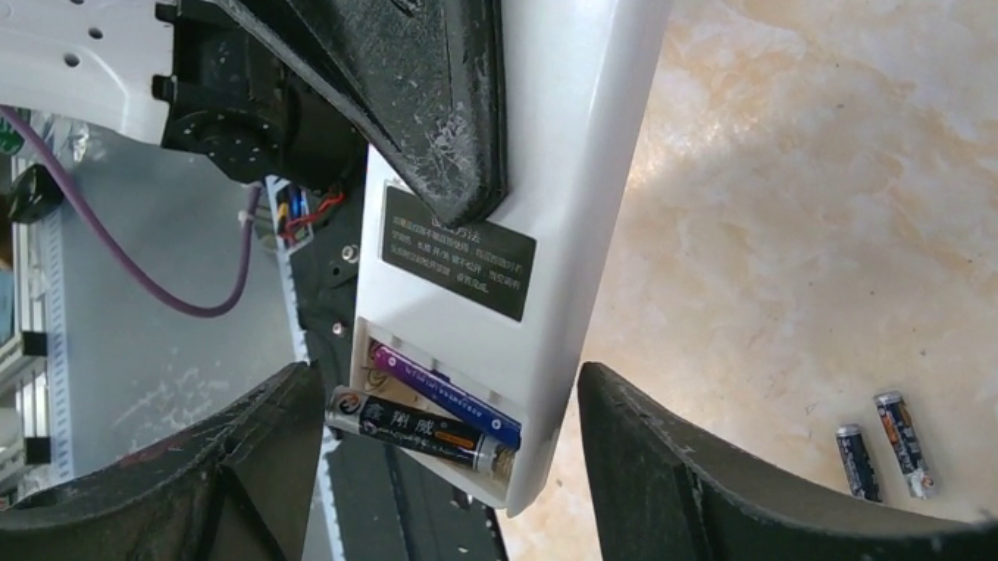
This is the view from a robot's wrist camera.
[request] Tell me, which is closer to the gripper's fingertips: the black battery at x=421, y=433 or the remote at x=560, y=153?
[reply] the black battery
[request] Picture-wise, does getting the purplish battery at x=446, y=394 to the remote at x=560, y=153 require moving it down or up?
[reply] up
